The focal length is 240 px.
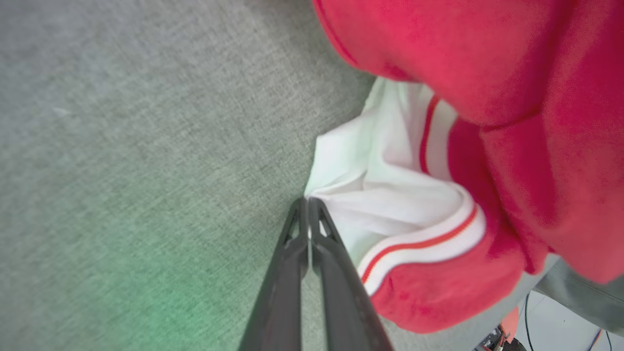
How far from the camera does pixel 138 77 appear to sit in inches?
2.95

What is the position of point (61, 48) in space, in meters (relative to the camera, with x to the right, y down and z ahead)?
(-0.074, -0.036, 0.066)

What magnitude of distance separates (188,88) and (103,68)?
0.025 meters

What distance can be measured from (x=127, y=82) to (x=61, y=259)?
66mm

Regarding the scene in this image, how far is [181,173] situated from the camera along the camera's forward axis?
0.278 ft

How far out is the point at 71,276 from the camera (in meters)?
0.081

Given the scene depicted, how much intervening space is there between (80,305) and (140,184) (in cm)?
5.2

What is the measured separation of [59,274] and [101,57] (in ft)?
0.252

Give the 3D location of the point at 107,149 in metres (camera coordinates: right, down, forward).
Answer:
(-0.067, -0.006, 0.077)

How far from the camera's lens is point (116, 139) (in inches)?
3.03

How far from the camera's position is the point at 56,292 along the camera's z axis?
80mm

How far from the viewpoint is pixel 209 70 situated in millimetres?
79

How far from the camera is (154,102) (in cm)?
7.8

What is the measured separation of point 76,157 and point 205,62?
2.05 inches

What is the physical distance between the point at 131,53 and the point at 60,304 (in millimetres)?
94

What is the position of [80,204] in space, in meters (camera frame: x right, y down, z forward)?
(-0.078, 0.012, 0.077)

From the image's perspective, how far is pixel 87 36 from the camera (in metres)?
0.067

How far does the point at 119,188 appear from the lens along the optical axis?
0.081 meters
